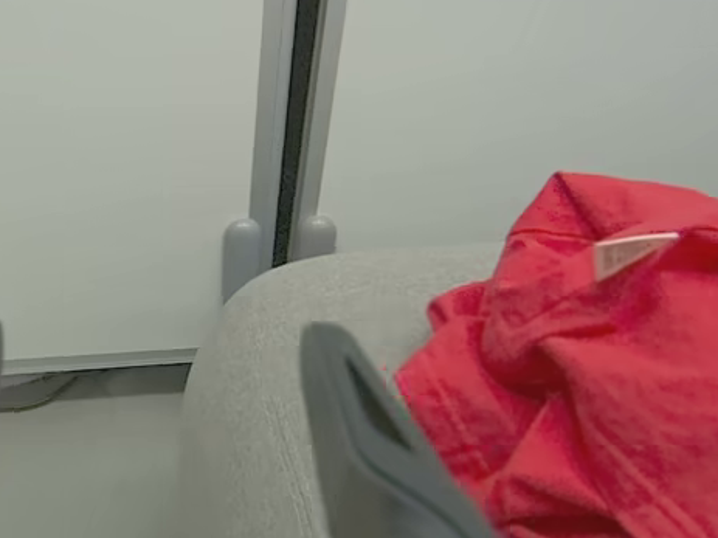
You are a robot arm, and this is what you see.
Which one is farther, camera-wise: the spot at pixel (110,24) or the spot at pixel (470,24)? Answer: the spot at pixel (470,24)
Of the spot at pixel (478,42) and the spot at pixel (411,253), which one is farther from the camera? Answer: the spot at pixel (478,42)
How much is the distance from the spot at pixel (478,42) to the spot at pixel (411,253)? (in inches) Round it. Answer: roughly 13 inches
From this vantage point, how far off is the spot at pixel (403,374)? (in inches) Round it. Answer: roughly 13 inches
depth from camera for the spot at pixel (149,315)
(in inches) Round it. Answer: roughly 31 inches
Can you measure the spot at pixel (251,375) to the spot at pixel (470,24)? (in inches) Round it. Answer: roughly 18 inches
